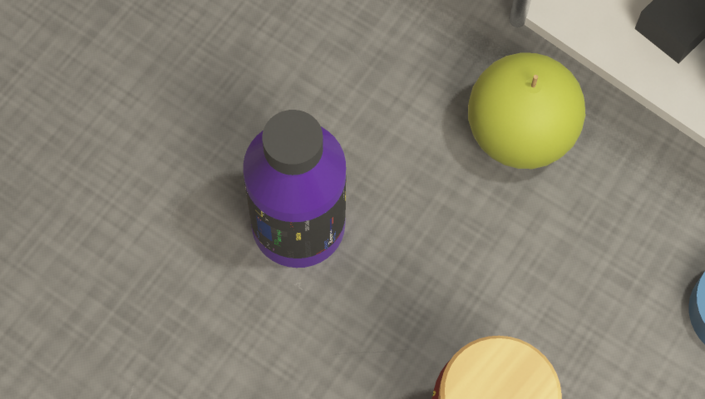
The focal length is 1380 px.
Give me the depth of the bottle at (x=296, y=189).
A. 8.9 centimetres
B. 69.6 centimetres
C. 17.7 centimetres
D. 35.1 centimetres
B. 69.6 centimetres
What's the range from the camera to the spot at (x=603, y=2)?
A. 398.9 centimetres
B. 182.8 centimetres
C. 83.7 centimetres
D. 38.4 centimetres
C. 83.7 centimetres
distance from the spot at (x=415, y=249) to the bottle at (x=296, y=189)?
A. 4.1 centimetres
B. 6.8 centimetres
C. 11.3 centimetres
C. 11.3 centimetres
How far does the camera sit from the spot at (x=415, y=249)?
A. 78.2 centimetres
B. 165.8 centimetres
A. 78.2 centimetres
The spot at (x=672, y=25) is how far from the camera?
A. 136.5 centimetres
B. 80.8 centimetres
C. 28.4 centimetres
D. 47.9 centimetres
B. 80.8 centimetres
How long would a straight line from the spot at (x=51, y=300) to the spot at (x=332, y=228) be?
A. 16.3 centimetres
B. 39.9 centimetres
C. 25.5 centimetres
A. 16.3 centimetres
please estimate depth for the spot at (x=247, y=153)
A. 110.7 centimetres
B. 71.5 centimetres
B. 71.5 centimetres
